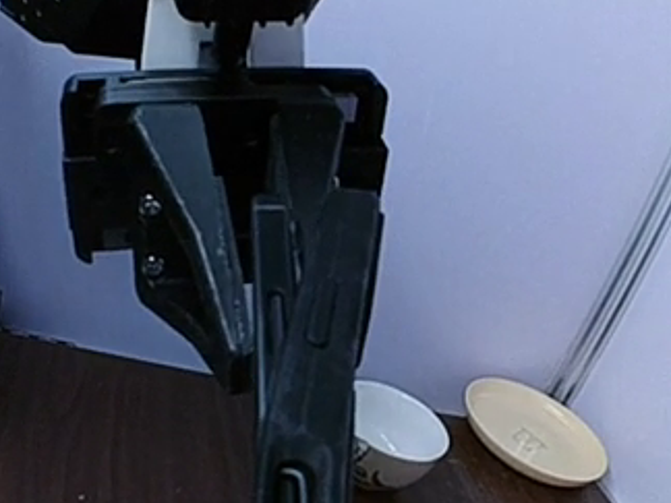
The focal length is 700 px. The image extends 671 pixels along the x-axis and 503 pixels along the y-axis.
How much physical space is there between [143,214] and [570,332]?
2.635ft

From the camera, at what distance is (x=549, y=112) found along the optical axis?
752mm

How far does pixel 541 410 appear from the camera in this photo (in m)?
0.868

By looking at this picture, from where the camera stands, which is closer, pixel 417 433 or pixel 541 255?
pixel 417 433

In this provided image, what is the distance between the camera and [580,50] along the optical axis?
72.8cm

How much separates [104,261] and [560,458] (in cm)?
57.1

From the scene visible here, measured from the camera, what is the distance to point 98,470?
0.511 m

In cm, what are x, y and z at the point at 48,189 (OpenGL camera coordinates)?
(-27.1, 6.0, -62.7)

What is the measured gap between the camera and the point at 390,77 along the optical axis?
0.684 metres

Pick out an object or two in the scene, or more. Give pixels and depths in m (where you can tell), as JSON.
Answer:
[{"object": "dish", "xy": [535, 431], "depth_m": 0.837}, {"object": "white bowl", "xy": [400, 433]}]

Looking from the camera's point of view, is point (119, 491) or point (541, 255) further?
point (541, 255)

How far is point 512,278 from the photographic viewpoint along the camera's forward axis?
83.5 cm

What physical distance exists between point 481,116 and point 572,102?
11.8 centimetres

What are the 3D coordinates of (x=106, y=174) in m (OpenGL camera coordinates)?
(-0.072, 0.024, -0.213)

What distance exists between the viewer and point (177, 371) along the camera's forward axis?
26.84 inches

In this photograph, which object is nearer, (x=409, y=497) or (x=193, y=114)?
(x=193, y=114)

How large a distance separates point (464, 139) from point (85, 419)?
471 mm

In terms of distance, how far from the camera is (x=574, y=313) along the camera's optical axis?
89.2 cm
